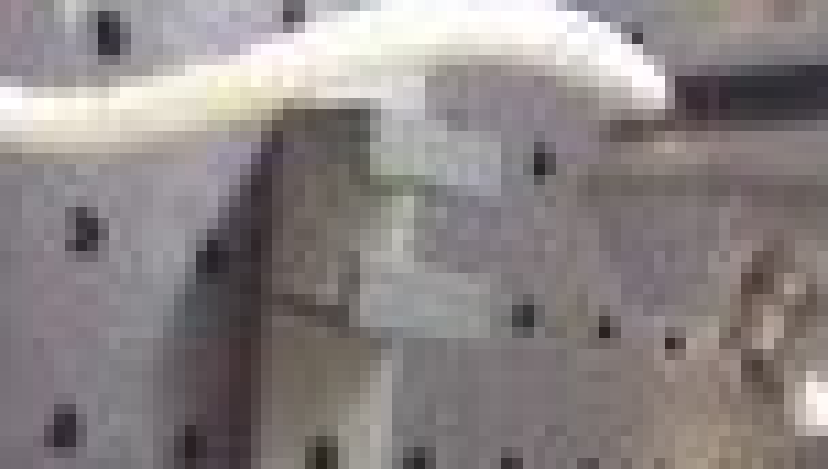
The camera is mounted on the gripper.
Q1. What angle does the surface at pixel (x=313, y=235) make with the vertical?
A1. approximately 87 deg

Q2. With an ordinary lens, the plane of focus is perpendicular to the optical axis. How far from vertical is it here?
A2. approximately 52 deg

